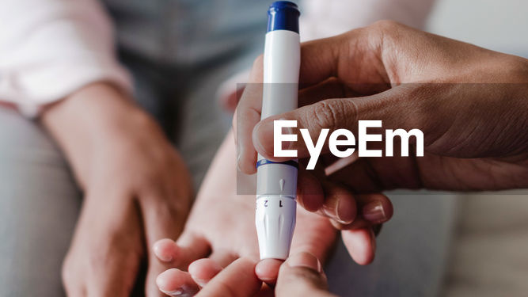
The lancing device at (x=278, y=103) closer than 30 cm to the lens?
no
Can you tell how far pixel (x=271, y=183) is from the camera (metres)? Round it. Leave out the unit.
0.45
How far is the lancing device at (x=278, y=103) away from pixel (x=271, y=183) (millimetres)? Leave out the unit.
34
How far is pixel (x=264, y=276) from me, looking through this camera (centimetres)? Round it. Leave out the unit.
43
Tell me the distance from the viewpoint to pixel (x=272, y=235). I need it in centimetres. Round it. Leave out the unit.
45
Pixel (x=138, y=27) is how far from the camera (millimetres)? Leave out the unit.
658
